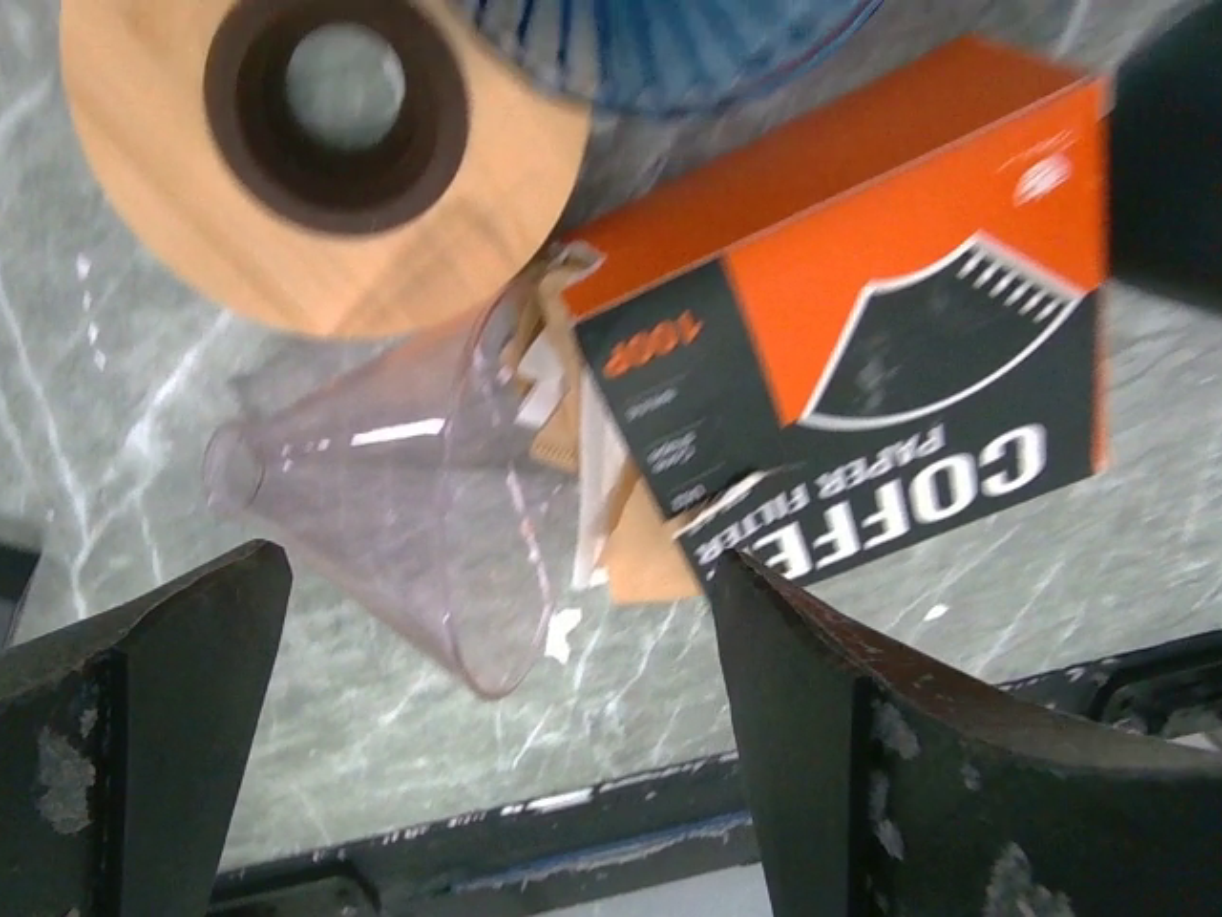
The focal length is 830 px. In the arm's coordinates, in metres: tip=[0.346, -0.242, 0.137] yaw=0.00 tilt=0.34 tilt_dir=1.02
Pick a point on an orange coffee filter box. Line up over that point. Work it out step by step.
Orange coffee filter box: at (888, 363)
Where the gripper would land: (446, 327)
Gap right in the image ≈ 0.115 m
Gap up in the image ≈ -0.002 m
Image right, in the arm's axes = (cos(yaw), sin(yaw)) = (cos(0.00), sin(0.00)) = (1.000, 0.000)
Image up, in the arm's axes = (-sin(yaw), cos(yaw)) = (0.000, 1.000)
Move = gap right * image right + gap up * image up = 0.115 * (1.000, 0.000) + (-0.002) * (0.000, 1.000) = (0.115, -0.002) m
New position = tip + move = (0.346, -0.242) + (0.115, -0.002) = (0.461, -0.244) m
Length of the move = sqrt(0.115^2 + (-0.002)^2) = 0.115 m
Lined up to begin with (within 0.02 m)? 0.115 >= 0.02, so no
